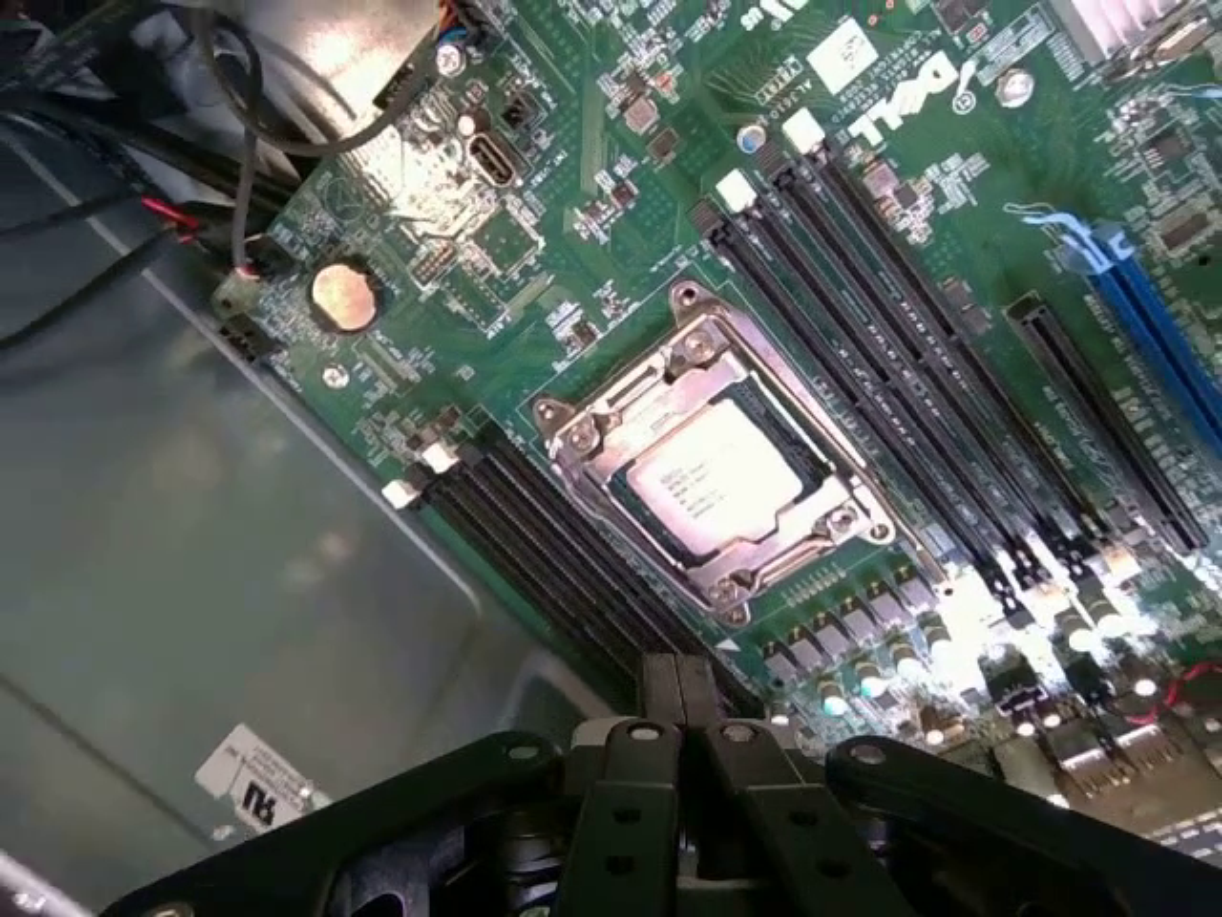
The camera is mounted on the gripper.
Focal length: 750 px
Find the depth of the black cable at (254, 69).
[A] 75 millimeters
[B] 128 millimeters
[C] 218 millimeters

[C]

